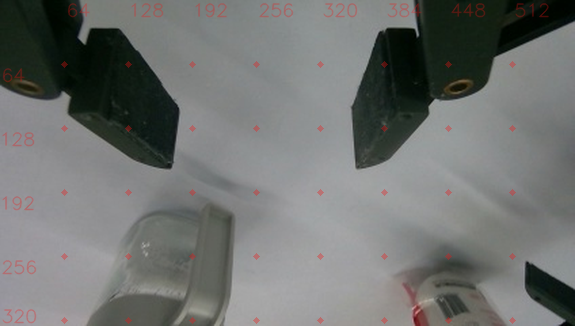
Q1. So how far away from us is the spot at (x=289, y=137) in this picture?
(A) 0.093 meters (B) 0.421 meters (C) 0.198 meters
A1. C

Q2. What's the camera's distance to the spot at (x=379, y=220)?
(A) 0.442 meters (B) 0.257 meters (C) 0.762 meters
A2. B

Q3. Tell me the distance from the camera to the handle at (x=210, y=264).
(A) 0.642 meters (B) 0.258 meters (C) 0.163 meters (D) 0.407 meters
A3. C

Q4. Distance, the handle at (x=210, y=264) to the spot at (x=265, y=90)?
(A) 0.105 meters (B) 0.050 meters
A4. A

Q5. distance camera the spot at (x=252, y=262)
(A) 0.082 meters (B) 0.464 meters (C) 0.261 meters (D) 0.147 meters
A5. C

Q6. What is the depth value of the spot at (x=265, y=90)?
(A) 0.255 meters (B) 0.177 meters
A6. B

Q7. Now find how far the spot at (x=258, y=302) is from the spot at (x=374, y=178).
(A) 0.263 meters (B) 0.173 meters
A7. B

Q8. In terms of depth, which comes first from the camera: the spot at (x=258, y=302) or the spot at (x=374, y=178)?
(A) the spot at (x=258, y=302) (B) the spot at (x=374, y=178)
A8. B

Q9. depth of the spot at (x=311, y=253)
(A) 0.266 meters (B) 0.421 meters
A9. A

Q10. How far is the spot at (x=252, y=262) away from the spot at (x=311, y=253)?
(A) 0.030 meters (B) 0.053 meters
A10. B

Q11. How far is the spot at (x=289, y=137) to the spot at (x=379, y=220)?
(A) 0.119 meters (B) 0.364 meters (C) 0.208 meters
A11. A

